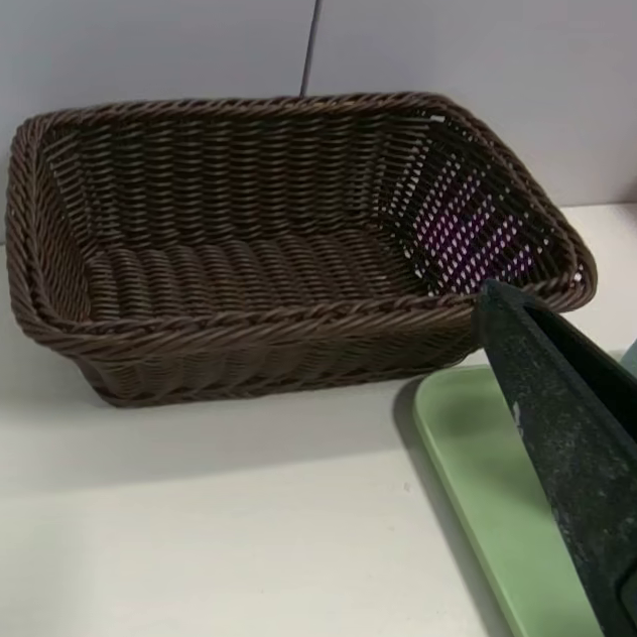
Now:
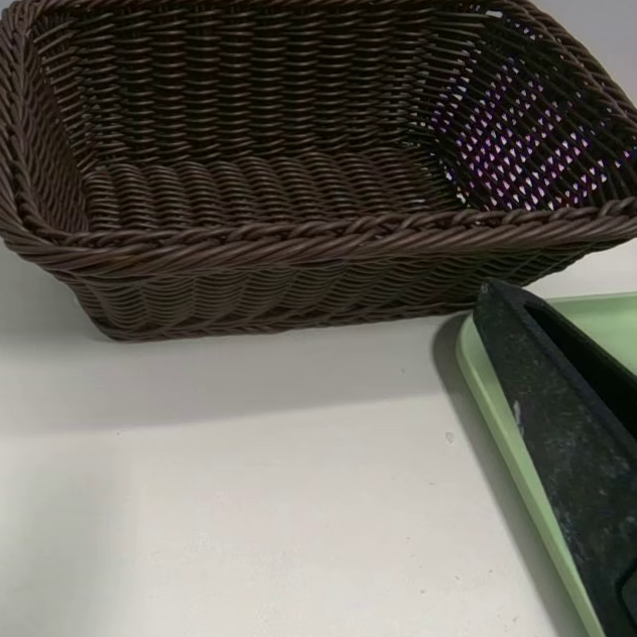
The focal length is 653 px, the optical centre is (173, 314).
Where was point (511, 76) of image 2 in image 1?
[454, 170]
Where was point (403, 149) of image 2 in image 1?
[368, 231]
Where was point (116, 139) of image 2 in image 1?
[114, 228]
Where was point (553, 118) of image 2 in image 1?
[489, 208]
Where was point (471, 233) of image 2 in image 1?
[411, 315]
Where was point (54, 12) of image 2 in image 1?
[61, 127]
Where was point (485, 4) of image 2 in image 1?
[429, 110]
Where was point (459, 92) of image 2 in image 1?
[412, 182]
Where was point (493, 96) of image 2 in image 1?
[440, 187]
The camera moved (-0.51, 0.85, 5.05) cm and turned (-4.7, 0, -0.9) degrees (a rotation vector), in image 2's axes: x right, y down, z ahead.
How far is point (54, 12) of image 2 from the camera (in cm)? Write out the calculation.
In image 1: (61, 127)
Lens distortion: small
Without the rotation = (61, 127) rotated by (4.7, 0, 0.9) degrees = (61, 66)
Parallax in y = 66 - 12 = 54 px
Pixels from centre = 66 - 314 = -248 px
Depth = (focal length · move down - pixels from centre · move ahead) / parallax = (653 · 0.85 - (-248) · 5.05) / 54 = (555.05 - (-1252.4)) / 54 = 1807.45 / 54 = 33.5 cm
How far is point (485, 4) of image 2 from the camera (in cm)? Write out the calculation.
In image 1: (429, 110)
Lens distortion: small
Without the rotation = (429, 110) rotated by (4.7, 0, 0.9) degrees = (440, 54)
Parallax in y = 54 - 4 = 50 px
Pixels from centre = 54 - 314 = -260 px
Depth = (focal length · move down - pixels from centre · move ahead) / parallax = (653 · 0.85 - (-260) · 5.05) / 50 = (555.05 - (-1313)) / 50 = 1868.05 / 50 = 37.4 cm
